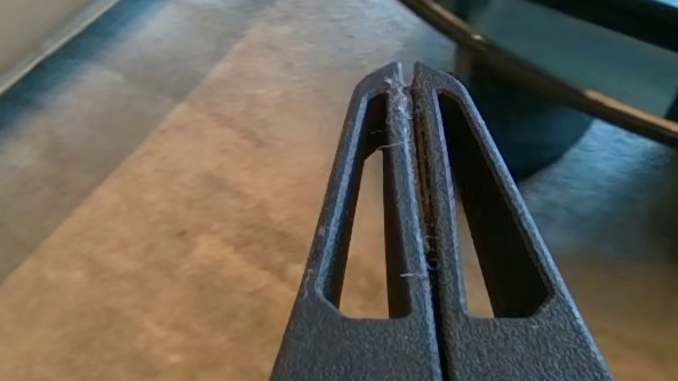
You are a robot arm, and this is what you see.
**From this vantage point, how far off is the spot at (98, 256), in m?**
0.944 m.

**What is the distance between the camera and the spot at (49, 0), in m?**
0.941 m.

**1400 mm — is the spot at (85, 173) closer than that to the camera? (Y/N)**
Y.

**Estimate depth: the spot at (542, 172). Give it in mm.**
1068 mm.

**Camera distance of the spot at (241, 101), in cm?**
113.1 cm.

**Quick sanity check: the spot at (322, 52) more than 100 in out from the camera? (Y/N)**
N.

